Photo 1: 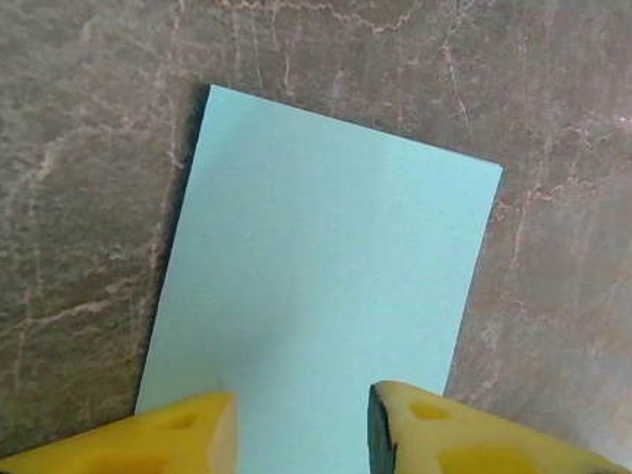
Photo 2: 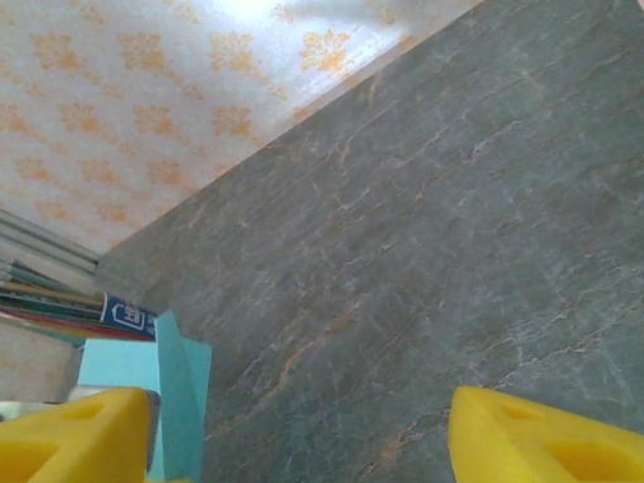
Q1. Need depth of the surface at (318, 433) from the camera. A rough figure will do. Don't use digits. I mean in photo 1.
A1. five inches

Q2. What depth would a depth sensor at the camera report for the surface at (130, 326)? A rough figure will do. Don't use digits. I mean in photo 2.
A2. twenty inches

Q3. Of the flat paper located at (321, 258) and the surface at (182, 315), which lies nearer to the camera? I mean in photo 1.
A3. the surface at (182, 315)

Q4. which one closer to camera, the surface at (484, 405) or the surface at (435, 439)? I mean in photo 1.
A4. the surface at (435, 439)

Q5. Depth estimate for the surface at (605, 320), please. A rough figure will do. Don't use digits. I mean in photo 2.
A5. ten inches

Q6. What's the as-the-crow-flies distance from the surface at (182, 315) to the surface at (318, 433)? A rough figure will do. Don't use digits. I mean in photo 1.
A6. two inches

